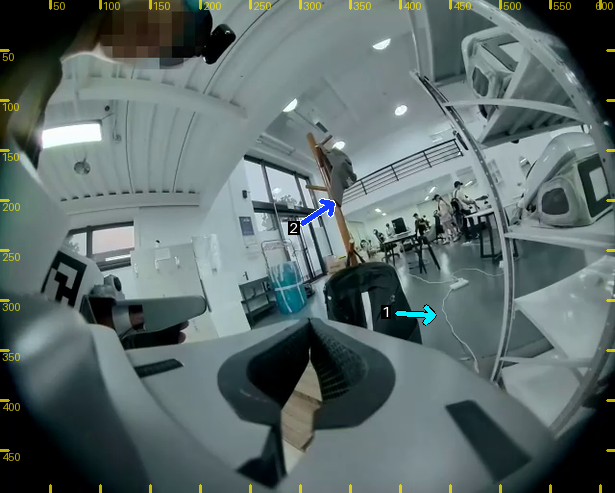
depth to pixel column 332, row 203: 0.6 m.
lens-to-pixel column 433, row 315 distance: 1.1 m.
